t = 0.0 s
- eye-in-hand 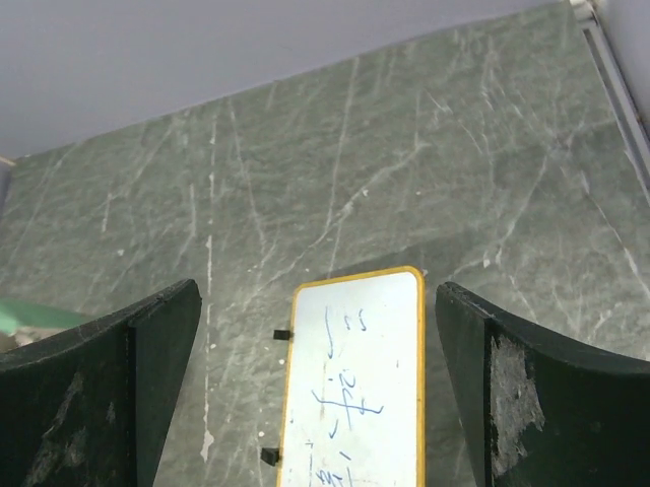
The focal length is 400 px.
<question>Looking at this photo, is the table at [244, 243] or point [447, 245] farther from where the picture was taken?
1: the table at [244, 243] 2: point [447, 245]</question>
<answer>1: the table at [244, 243]</answer>
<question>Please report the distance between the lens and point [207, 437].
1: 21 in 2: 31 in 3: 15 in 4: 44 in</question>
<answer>1: 21 in</answer>
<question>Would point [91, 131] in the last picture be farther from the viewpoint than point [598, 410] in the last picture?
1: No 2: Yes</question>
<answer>2: Yes</answer>
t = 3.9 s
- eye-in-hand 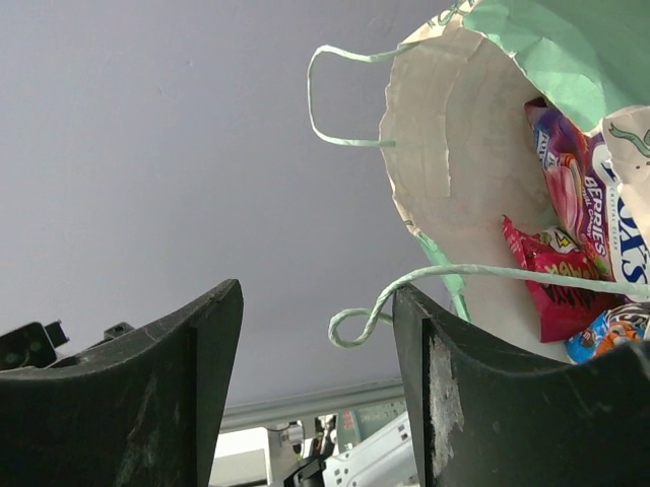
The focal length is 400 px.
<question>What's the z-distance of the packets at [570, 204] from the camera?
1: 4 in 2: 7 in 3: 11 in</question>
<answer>3: 11 in</answer>
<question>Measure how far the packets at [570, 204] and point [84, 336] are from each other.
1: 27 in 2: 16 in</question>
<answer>1: 27 in</answer>
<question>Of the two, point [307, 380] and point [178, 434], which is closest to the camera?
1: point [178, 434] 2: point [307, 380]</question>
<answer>1: point [178, 434]</answer>
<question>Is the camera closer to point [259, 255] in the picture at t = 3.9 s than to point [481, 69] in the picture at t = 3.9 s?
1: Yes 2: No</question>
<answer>2: No</answer>
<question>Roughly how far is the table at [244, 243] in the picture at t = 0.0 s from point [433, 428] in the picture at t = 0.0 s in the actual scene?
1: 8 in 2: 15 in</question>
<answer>2: 15 in</answer>
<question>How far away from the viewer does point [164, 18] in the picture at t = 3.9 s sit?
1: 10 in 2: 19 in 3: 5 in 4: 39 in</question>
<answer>2: 19 in</answer>
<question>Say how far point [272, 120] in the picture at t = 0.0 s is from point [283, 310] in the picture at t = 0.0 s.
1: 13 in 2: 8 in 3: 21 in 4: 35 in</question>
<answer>1: 13 in</answer>
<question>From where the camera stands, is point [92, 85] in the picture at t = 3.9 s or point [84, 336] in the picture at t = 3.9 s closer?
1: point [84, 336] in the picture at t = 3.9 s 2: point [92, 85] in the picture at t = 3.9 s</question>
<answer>2: point [92, 85] in the picture at t = 3.9 s</answer>
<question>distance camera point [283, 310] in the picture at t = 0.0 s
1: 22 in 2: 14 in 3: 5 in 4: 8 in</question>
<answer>1: 22 in</answer>
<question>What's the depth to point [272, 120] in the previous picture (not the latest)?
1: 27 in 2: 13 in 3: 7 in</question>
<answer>1: 27 in</answer>
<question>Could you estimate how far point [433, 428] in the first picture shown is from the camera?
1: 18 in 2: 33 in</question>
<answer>1: 18 in</answer>
